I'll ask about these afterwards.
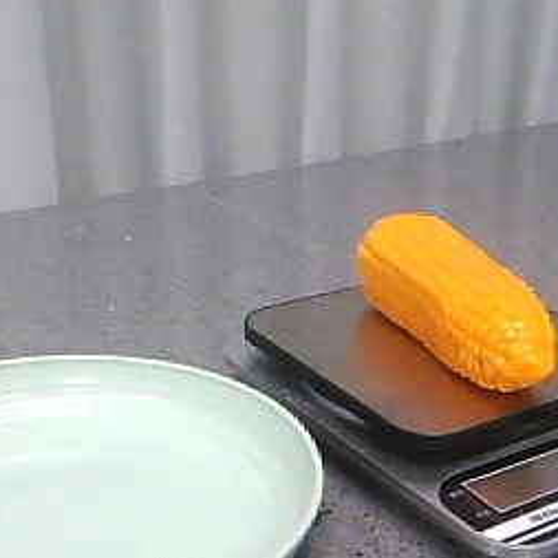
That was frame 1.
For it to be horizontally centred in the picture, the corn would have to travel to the left.
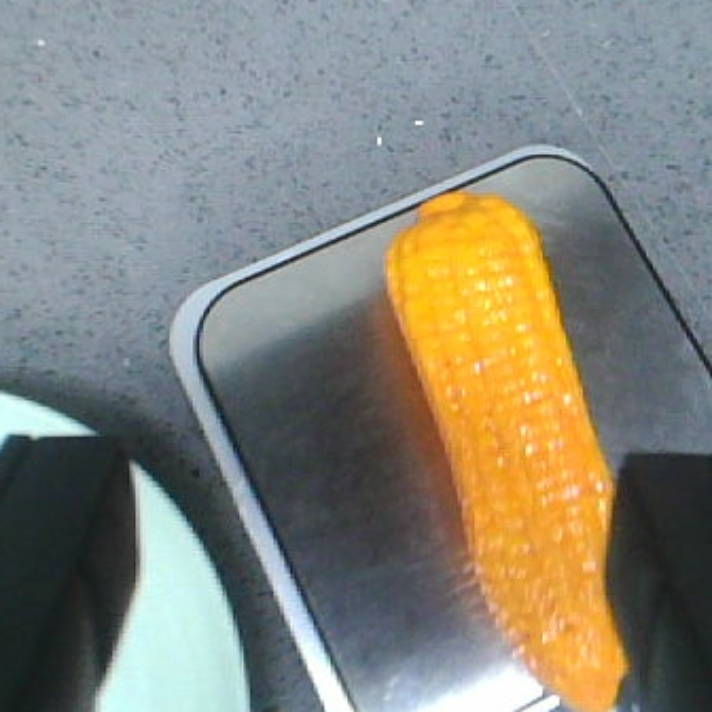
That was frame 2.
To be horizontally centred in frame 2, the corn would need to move left.
